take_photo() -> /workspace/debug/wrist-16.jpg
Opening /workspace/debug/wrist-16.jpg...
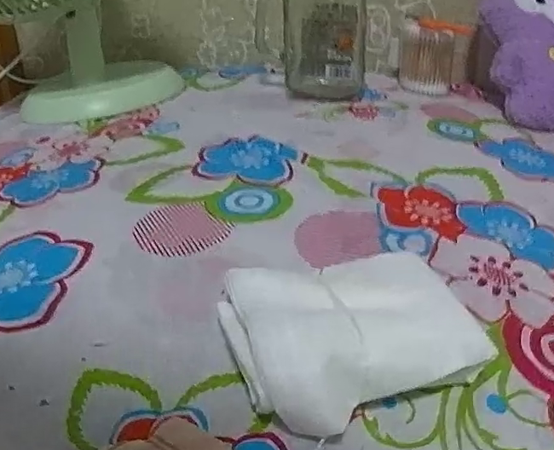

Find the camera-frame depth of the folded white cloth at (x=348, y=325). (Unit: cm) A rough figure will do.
16 cm.
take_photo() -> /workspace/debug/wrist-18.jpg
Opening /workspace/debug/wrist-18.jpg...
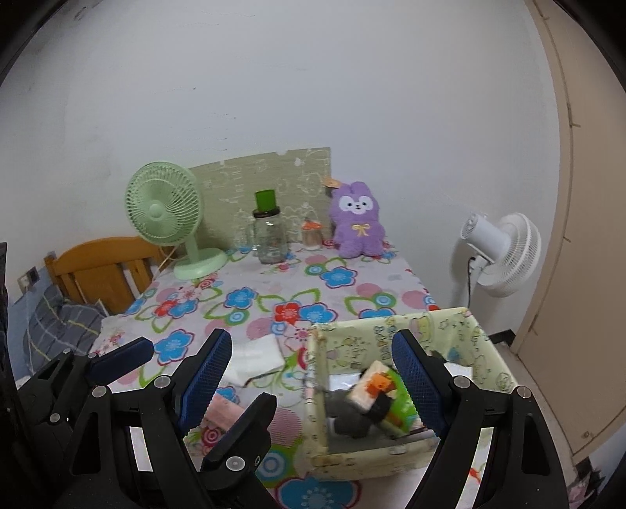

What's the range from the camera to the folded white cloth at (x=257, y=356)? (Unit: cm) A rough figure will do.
32 cm.
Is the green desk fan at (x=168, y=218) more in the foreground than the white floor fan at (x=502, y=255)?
Yes.
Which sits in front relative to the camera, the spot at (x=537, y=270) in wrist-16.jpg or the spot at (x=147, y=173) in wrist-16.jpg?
The spot at (x=537, y=270) in wrist-16.jpg.
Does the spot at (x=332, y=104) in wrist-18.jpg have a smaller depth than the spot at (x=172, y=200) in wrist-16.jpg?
No.
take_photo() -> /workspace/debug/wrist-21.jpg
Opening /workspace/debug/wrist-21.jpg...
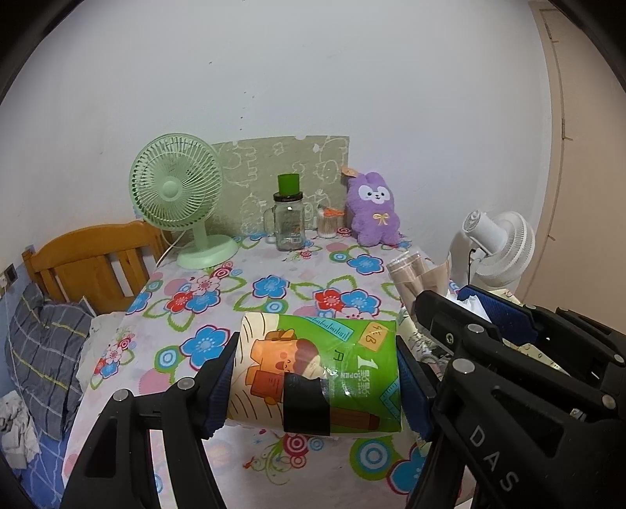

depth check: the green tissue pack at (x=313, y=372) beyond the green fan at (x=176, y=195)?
No.
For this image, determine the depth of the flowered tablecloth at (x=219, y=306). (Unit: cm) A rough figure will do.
42 cm.
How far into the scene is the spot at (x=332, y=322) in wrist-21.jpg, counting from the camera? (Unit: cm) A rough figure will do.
10 cm.
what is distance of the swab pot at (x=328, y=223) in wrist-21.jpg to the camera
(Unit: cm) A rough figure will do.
64 cm.
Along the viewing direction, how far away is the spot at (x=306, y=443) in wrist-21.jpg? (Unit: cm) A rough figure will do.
21 cm.
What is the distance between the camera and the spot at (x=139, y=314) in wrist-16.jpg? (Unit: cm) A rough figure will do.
21 cm.
